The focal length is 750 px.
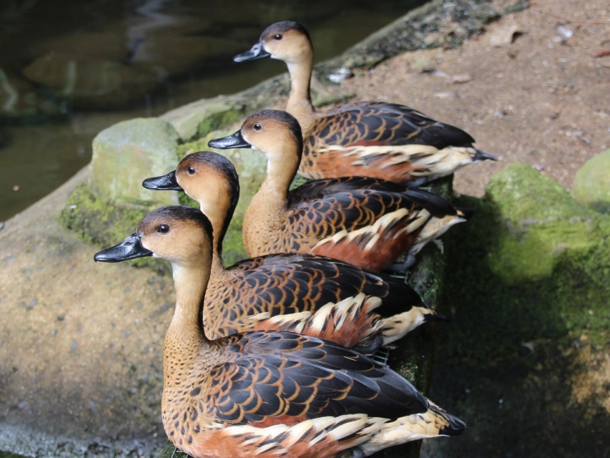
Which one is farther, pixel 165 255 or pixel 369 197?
pixel 369 197

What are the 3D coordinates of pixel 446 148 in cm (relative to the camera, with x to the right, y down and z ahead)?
(83, -47, 440)

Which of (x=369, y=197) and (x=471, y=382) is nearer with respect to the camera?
(x=369, y=197)

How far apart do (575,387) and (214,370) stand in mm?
2581

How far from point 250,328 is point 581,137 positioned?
3891 mm

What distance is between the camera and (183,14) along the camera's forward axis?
35.2 feet

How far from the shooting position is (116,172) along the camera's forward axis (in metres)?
5.24

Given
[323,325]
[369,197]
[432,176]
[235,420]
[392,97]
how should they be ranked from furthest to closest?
[392,97], [432,176], [369,197], [323,325], [235,420]

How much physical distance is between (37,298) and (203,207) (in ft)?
5.97

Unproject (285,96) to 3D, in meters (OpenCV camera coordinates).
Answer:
(-0.18, -1.19, 6.76)

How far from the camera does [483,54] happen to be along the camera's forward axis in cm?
740

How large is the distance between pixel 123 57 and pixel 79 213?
15.1 ft

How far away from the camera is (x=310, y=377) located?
106 inches

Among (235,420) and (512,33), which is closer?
(235,420)

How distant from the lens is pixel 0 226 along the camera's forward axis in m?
5.75

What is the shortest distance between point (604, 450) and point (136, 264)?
312 cm

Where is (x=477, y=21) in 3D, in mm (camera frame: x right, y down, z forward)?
(1797, -2165, 7830)

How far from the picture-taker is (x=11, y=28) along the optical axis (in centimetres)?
1011

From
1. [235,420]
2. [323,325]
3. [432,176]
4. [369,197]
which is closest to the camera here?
[235,420]

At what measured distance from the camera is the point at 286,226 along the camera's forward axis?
377 cm

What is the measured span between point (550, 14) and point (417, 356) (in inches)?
225

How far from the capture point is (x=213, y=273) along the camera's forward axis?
339 cm

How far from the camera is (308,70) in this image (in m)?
4.94
